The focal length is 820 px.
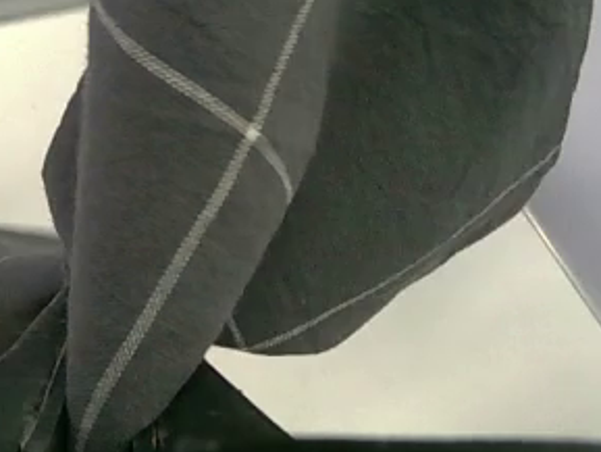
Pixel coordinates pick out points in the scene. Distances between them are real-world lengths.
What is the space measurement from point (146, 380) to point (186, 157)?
24mm

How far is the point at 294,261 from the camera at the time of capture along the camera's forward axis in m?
0.14

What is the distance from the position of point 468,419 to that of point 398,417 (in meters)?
0.07

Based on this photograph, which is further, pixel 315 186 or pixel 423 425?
pixel 423 425

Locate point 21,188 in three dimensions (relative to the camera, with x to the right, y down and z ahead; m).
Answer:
(-0.224, -0.030, 0.630)

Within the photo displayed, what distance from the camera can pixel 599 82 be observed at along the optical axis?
2.805 feet

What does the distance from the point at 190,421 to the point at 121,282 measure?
1.6 cm

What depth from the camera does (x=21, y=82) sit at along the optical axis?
677 millimetres

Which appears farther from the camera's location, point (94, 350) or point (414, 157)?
point (414, 157)

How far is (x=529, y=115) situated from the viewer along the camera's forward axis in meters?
0.14

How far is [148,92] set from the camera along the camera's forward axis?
85mm

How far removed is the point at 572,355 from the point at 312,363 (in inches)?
10.88

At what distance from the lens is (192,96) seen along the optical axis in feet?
0.28

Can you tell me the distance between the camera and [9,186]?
626 mm

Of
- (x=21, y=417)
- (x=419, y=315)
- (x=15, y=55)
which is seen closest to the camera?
(x=21, y=417)

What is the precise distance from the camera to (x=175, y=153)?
0.09 m

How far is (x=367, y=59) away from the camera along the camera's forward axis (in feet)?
0.44

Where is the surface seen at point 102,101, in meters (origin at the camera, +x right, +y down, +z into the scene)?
(-0.022, -0.014, 0.087)

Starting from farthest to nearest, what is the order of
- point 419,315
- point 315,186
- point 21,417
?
1. point 419,315
2. point 315,186
3. point 21,417

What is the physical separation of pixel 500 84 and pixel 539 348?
69.9 centimetres

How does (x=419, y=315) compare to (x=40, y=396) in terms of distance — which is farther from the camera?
(x=419, y=315)

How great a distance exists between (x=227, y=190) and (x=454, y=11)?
6.1 centimetres

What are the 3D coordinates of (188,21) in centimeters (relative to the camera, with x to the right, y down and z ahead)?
(-1.2, -2.1, 8.5)
